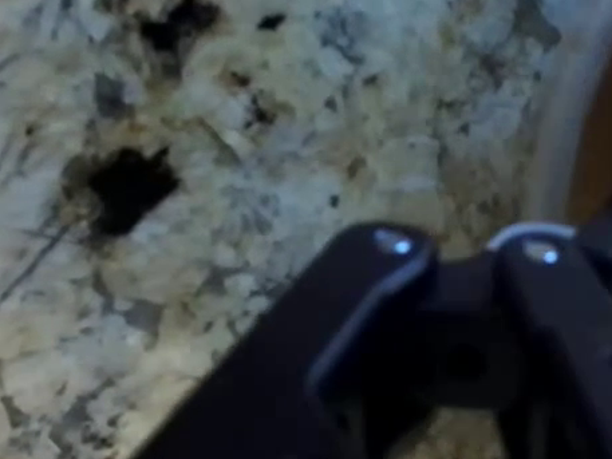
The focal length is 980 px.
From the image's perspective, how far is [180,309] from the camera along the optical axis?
223mm

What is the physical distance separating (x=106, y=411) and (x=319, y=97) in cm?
8.1

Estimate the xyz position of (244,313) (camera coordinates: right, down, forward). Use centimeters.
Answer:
(-1.3, 1.8, 22.6)

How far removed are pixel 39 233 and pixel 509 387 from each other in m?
0.123

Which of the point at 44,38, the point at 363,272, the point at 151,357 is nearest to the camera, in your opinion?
the point at 363,272

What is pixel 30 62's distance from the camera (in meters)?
0.204

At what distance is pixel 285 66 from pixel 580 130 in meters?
0.072

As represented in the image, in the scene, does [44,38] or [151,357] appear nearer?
[44,38]

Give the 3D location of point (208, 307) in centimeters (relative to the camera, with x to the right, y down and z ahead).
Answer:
(-2.0, 1.6, 22.4)

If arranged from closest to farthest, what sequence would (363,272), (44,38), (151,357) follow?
1. (363,272)
2. (44,38)
3. (151,357)

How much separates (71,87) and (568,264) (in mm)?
123

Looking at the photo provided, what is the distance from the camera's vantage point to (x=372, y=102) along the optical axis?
218mm

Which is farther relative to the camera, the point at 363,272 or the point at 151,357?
the point at 151,357

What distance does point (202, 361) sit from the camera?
8.95 inches

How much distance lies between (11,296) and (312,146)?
0.067 meters

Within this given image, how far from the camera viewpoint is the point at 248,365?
107 millimetres

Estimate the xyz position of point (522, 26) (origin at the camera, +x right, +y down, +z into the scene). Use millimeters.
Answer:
(50, -47, 220)

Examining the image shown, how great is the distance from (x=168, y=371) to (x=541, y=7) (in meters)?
0.116

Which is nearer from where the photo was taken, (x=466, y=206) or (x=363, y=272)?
(x=363, y=272)

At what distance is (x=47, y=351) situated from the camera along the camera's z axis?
22.1cm

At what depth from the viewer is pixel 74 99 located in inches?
8.18

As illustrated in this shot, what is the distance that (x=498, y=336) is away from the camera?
114mm

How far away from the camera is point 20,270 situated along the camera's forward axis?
215mm
